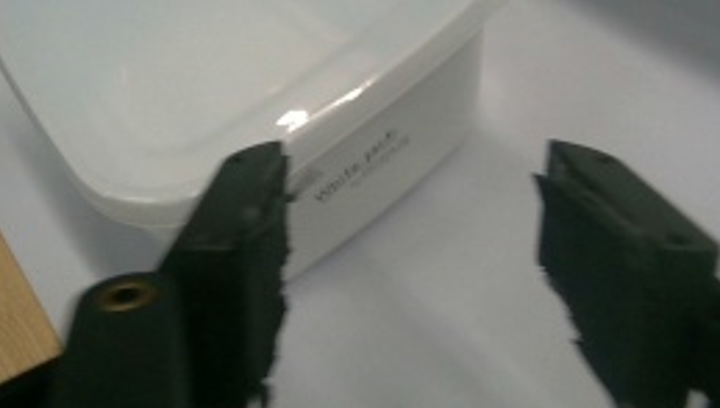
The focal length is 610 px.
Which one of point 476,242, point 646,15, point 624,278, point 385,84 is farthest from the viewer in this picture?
point 646,15

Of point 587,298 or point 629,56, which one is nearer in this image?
point 587,298

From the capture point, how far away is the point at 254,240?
0.253 feet

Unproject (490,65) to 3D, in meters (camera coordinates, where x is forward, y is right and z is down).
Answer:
(0.203, 0.045, -0.048)

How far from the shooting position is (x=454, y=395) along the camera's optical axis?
155 mm

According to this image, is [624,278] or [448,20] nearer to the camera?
[624,278]

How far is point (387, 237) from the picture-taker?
7.04 inches

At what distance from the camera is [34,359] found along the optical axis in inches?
7.78

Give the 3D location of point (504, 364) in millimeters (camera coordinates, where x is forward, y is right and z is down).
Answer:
(157, 37, 41)

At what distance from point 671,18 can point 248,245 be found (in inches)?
7.29

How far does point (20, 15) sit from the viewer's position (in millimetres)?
155

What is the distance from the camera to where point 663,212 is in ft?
0.24

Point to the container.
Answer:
(240, 18)

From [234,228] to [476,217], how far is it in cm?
11.2

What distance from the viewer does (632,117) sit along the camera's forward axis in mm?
184

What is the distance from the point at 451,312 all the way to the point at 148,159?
0.291ft

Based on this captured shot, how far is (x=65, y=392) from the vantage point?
5.8 cm
